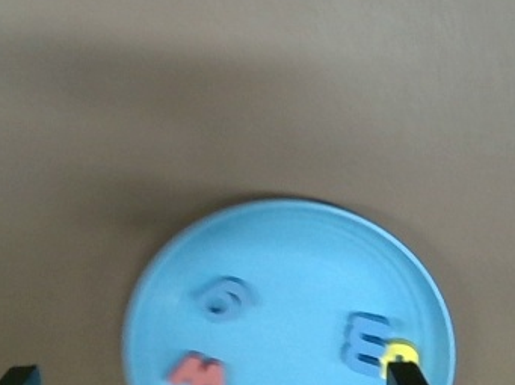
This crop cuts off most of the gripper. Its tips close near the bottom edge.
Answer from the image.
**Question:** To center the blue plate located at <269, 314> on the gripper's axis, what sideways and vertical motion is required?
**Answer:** right: 2.2 centimeters, then down: 6.2 centimeters

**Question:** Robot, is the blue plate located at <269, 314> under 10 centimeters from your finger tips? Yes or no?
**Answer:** no

